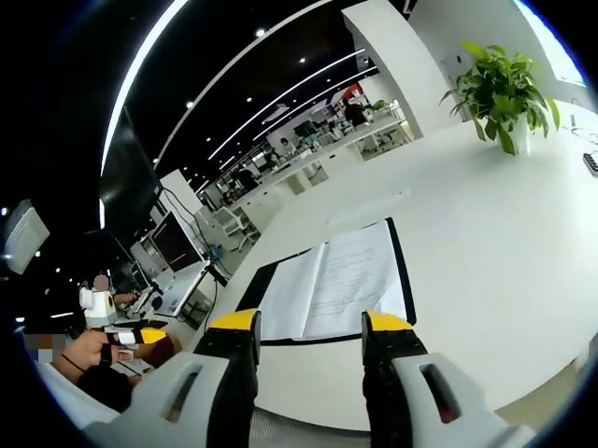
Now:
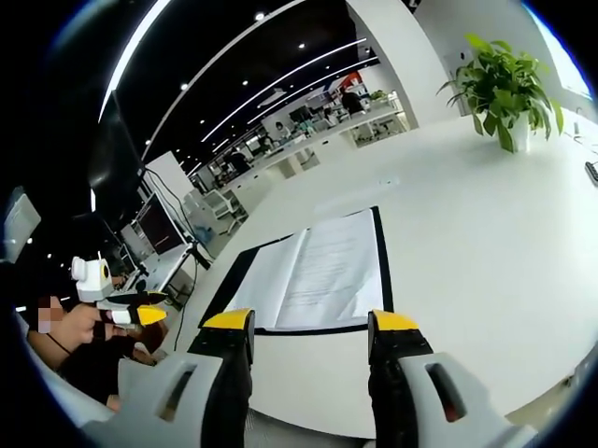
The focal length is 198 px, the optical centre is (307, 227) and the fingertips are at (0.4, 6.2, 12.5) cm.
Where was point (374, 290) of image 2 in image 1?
[395, 296]
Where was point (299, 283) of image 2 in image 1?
[323, 294]
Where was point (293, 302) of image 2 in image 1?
[319, 312]
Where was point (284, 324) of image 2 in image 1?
[312, 333]
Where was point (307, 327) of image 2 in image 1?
[336, 334]
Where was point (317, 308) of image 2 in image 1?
[343, 316]
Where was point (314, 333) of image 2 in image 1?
[341, 339]
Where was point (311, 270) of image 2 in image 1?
[334, 281]
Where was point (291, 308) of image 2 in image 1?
[318, 318]
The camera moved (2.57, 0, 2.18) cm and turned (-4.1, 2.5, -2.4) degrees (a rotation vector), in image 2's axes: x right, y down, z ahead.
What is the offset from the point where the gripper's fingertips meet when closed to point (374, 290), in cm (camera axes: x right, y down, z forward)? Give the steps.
In image 1: (395, 296)
Lens distortion: too large to triangulate
Depth by eye ≈ 27.3 cm
Right of the camera ≈ 10.0 cm
Down from the camera ≈ 9.4 cm
From the fingertips = (right, down, depth) − fingertips = (10.0, 9.4, 27.3) − (0.4, 6.2, 12.5) = (9.6, 3.2, 14.8) cm
Is that point where the fingertips would close? no
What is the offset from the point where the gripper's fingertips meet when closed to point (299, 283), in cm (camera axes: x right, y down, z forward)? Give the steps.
In image 1: (323, 294)
Lens distortion: small
With the camera's turn undone = (323, 294) rotated by (4.1, -2.5, 2.4) degrees = (312, 279)
Parallax in x = 312 − 299 = 13 px
Pixels from centre = 312 − 307 = 5 px
Depth = (focal length × move right − pixels from centre × move ahead) / parallax = (198 × 2.57 − 5 × 2.18) / 13 = (508.86 − 10.9) / 13 = 497.96 / 13 = 38.3 cm
Right of the camera ≈ -1.5 cm
Down from the camera ≈ 11.1 cm
From the fingertips = (right, down, depth) − fingertips = (-1.5, 11.1, 38.3) − (0.4, 6.2, 12.5) = (-1.9, 4.9, 25.8) cm
Is that point where the fingertips would close? no
